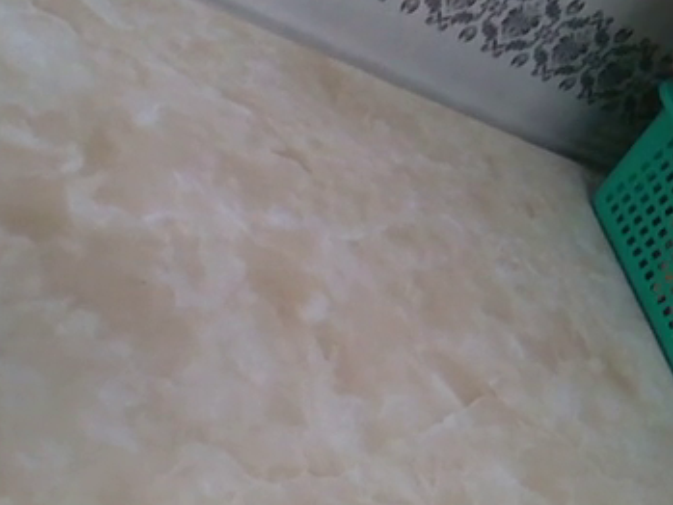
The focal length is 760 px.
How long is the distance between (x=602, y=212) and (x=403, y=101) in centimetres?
20.4

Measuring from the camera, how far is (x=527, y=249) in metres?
0.571

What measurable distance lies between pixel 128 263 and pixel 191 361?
0.179ft

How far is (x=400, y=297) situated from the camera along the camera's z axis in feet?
1.481

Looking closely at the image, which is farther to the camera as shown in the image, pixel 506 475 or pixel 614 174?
pixel 614 174

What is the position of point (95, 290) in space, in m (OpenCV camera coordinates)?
(-0.106, 0.016, 0.324)

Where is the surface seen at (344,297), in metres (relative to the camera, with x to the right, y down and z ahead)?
(0.003, 0.025, 0.421)

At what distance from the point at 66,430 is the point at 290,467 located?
4.09 inches

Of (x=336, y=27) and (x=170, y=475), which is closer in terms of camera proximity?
(x=170, y=475)

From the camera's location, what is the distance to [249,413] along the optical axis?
1.113ft

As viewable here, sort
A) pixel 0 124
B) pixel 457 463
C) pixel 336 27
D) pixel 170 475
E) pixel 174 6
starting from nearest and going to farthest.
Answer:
pixel 170 475 → pixel 0 124 → pixel 457 463 → pixel 174 6 → pixel 336 27

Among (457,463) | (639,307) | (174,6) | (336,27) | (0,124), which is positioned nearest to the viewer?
(0,124)

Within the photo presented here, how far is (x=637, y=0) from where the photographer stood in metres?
0.620

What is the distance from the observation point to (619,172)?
2.126 feet

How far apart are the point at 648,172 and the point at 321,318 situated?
343 millimetres

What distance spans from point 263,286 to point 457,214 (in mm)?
198

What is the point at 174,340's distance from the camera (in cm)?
33.5

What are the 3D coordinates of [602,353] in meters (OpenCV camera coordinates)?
(0.184, 0.071, 0.555)

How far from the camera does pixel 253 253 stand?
15.59 inches

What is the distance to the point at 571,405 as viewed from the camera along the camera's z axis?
49.7 centimetres

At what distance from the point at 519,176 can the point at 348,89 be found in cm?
16.9

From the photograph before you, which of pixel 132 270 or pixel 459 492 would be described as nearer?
pixel 132 270

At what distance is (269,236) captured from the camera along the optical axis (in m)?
0.411
